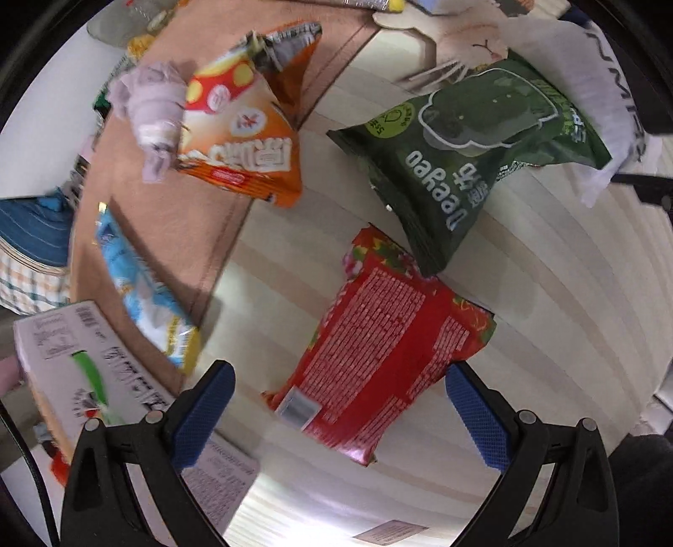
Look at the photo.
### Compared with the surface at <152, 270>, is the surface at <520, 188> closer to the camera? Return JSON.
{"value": true}

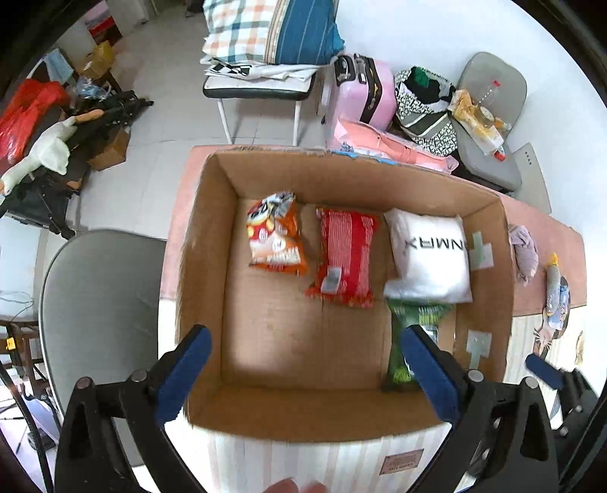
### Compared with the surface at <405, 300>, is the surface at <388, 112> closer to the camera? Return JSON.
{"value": false}

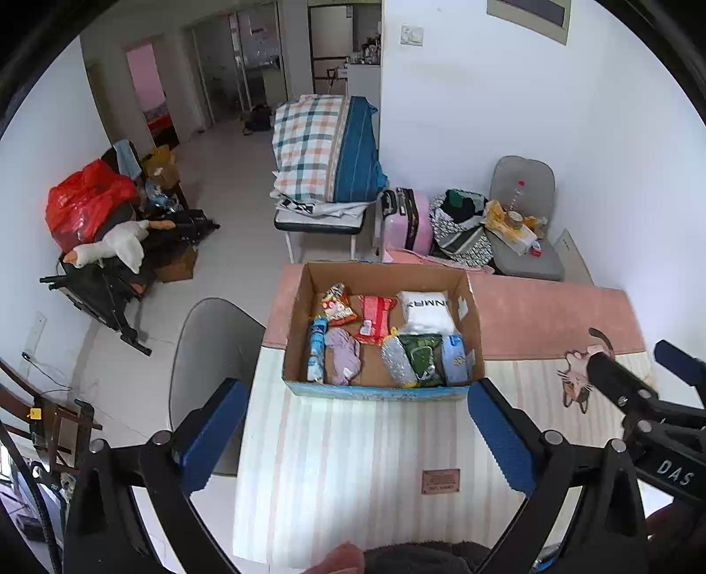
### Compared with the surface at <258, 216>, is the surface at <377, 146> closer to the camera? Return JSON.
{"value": true}

